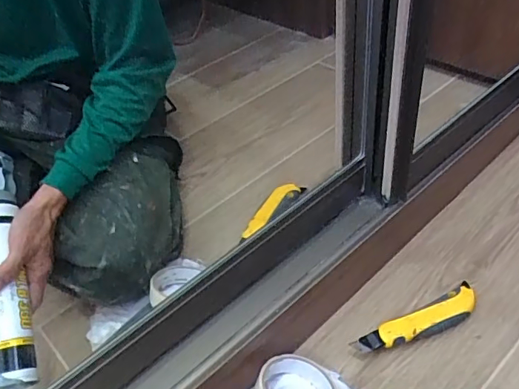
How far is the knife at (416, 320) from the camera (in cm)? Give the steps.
Opposite edges: (361, 351), (475, 292)
Physical span across the line of sight ≈ 15.7 cm
Span in the image = √((475 − 361)² + (351 − 292)²) = 128 px
Focal length ≈ 490 px
Depth = focal length × physical span ÷ span in the image = 490 × 15.7 ÷ 128 = 60.1 cm
